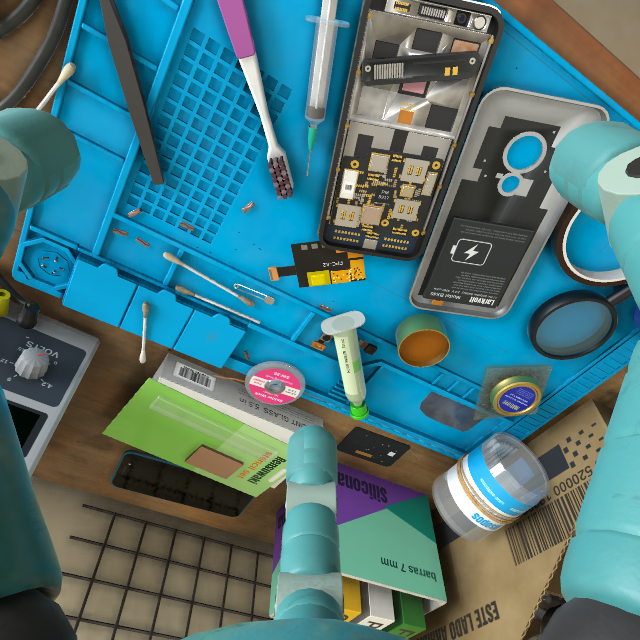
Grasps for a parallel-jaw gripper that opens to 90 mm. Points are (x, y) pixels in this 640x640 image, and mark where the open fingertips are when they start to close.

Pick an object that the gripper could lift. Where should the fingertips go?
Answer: [[478, 405], [551, 380]]

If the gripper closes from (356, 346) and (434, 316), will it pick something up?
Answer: No

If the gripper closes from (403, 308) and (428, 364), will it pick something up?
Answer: Yes

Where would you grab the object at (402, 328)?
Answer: [[382, 345], [460, 327]]

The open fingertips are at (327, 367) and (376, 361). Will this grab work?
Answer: Yes

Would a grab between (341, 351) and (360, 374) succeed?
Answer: No

